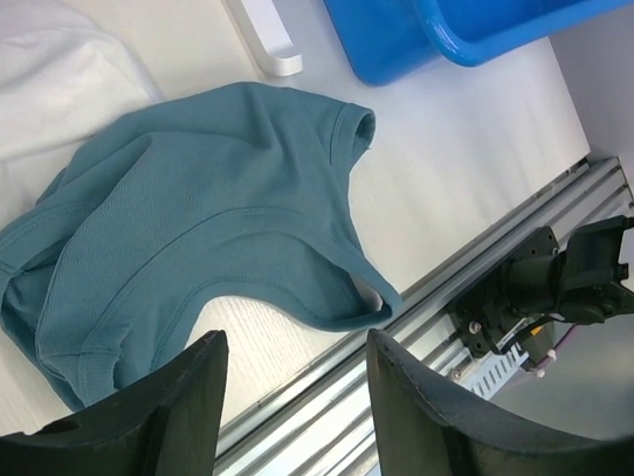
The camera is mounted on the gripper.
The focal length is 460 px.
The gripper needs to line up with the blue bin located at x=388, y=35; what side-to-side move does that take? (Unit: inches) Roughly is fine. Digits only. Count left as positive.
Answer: -3
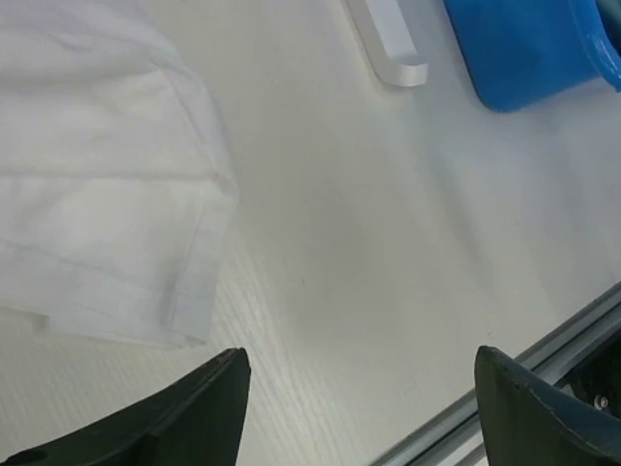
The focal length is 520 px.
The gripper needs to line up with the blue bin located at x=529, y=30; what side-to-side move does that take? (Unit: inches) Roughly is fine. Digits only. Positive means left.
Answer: -5
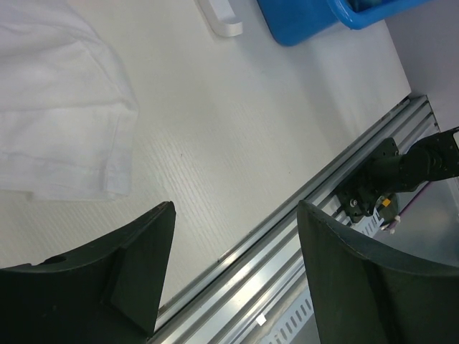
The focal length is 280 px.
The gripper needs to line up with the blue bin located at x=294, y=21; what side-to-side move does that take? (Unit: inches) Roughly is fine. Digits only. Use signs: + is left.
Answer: -3
